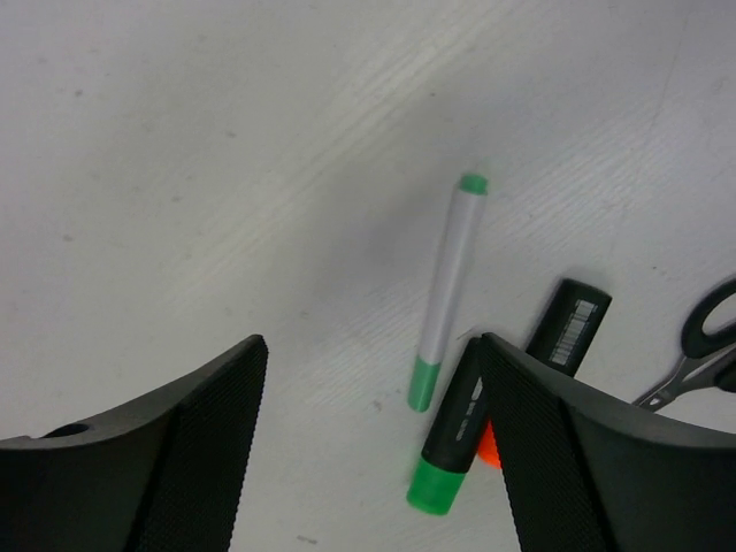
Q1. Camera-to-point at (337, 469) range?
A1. That's 266 millimetres.

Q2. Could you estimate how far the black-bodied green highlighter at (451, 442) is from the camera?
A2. Estimated at 234 millimetres.

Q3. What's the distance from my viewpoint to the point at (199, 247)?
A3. Depth: 228 millimetres.

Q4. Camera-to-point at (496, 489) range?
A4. It's 259 millimetres away.

